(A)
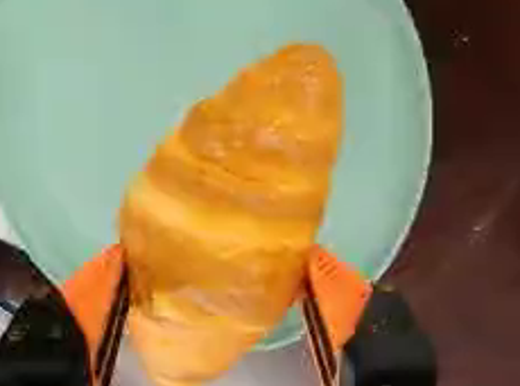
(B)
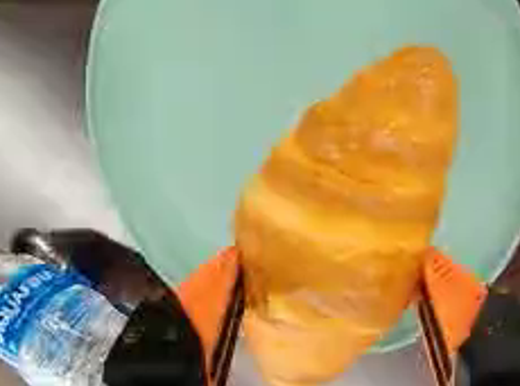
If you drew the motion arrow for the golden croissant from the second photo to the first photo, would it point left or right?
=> left
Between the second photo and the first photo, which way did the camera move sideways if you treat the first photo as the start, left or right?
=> left
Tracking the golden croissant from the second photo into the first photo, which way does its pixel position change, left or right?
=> left
